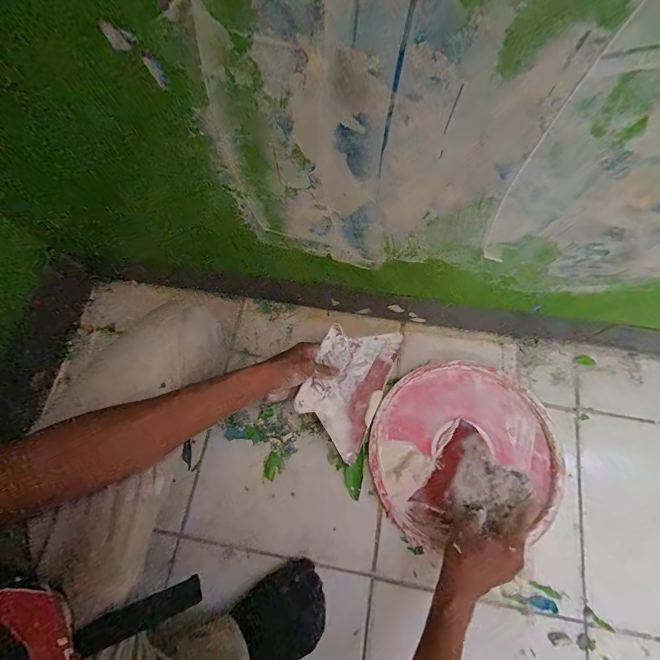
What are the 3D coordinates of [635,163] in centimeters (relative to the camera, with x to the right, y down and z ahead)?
(23.2, -12.7, 27.0)

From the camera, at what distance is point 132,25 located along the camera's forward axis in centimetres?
23.2

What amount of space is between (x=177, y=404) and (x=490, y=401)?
47.5 cm

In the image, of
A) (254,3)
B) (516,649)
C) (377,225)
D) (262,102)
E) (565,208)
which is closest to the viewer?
(254,3)

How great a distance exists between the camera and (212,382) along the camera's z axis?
0.462m

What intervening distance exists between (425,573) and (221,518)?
1.037ft

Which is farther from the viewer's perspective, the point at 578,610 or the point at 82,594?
the point at 578,610

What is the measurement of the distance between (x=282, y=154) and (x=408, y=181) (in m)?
0.115

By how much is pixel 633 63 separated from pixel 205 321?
485mm

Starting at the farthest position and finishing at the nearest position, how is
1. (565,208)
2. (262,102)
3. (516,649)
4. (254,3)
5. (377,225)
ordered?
(516,649)
(377,225)
(565,208)
(262,102)
(254,3)

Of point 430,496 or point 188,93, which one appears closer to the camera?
point 188,93

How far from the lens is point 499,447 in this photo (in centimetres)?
56.1

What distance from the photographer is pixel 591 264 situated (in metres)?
0.399

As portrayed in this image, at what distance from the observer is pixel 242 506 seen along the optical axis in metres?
0.555

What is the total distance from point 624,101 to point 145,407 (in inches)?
20.56

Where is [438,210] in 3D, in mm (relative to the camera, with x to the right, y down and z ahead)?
(107, -119, 354)

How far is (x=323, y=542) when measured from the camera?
0.535 metres

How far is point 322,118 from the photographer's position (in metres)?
0.274

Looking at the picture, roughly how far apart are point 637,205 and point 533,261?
0.365 feet

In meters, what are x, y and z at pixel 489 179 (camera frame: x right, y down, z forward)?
(0.137, -0.129, 0.305)

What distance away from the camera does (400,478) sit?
54.7cm

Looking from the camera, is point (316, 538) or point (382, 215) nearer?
point (382, 215)

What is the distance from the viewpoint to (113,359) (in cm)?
46.7
